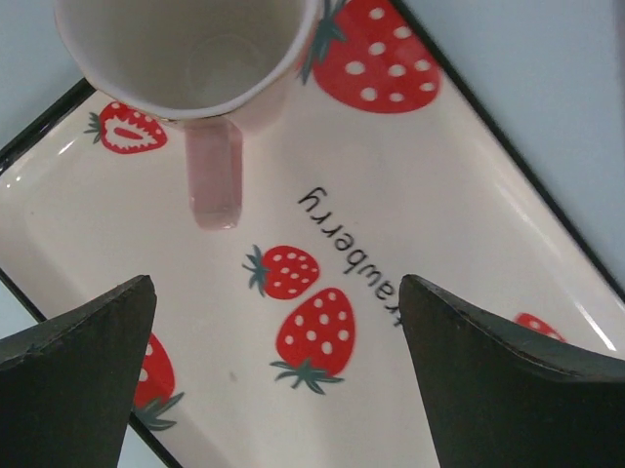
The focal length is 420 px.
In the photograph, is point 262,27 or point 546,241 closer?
point 262,27

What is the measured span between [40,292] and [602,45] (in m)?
0.356

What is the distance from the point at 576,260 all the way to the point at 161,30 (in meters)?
0.258

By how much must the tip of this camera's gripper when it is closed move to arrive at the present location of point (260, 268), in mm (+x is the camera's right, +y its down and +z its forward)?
(-18, 3, 96)

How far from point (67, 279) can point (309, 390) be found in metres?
0.157

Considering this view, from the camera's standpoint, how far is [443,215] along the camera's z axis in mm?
251

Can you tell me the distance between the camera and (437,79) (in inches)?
9.32

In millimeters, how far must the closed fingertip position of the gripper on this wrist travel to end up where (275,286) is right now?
99

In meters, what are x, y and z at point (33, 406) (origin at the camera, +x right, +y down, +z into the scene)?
(-0.051, 0.031, 0.072)

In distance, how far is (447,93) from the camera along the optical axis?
0.785 ft

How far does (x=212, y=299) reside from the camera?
24.4 cm

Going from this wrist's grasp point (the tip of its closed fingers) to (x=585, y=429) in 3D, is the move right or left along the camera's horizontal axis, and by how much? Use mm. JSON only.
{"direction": "right", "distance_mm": 52}

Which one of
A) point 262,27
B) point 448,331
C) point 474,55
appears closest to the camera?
point 448,331

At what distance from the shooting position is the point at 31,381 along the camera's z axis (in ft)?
0.234

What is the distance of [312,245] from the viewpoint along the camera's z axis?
24.6cm

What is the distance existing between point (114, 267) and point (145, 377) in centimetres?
6.9

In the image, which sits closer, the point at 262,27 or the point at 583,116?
the point at 262,27

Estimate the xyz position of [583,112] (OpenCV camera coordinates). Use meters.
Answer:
(0.159, -0.072, 0.260)

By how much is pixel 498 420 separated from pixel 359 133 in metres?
0.183

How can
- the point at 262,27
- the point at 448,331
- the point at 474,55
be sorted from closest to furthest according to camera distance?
the point at 448,331 → the point at 262,27 → the point at 474,55

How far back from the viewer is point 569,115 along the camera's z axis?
0.850 feet

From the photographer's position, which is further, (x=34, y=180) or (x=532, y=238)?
(x=532, y=238)

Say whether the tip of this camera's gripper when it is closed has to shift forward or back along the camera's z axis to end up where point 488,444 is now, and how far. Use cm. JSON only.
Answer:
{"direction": "back", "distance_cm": 5.8}

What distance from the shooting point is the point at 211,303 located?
0.800 ft

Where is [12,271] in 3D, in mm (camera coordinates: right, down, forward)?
(-169, 21, 222)

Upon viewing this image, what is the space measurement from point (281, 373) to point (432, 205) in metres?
0.134

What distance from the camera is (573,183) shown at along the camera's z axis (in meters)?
0.262
